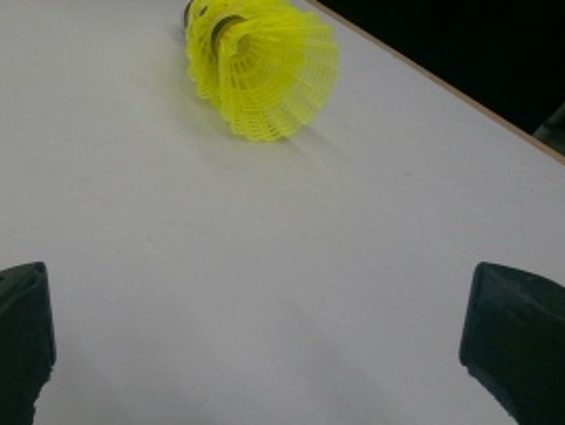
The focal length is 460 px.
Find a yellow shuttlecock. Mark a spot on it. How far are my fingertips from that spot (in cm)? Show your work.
Where the fingertips would meet: at (254, 277), depth ≈ 11.2 cm
Yellow shuttlecock: at (260, 47), depth ≈ 23.8 cm
Ahead = object depth − fingertip depth = 23.8 − 11.2 = 12.6 cm
Right of the fingertips ≈ 1.3 cm
Down from the fingertips ≈ -11.3 cm
Total distance = √(ahead² + right² + down²) = √(12.6² + 1.3² + (-11.3)²) = 17.0 cm
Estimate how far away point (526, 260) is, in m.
0.24
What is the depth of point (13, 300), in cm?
7.6
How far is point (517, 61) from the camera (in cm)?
139.3
